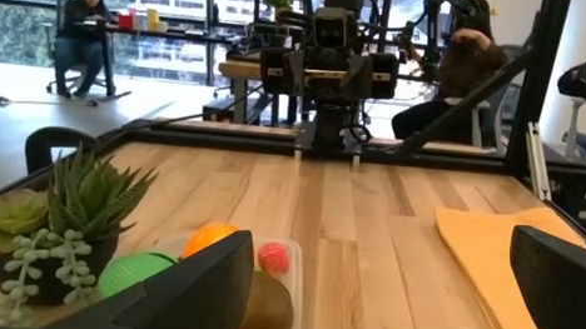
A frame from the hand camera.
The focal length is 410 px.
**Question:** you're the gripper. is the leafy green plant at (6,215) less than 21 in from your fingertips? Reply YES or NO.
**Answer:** YES.

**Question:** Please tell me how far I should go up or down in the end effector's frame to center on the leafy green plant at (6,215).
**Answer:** Down 3.1 in.

